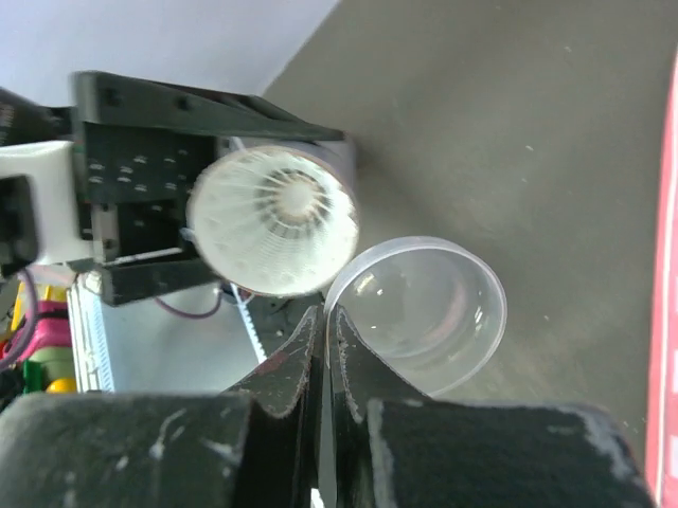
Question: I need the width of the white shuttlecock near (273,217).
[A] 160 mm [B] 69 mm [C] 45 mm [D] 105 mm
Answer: [B] 69 mm

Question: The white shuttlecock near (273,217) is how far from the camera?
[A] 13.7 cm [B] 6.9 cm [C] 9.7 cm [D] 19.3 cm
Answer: [D] 19.3 cm

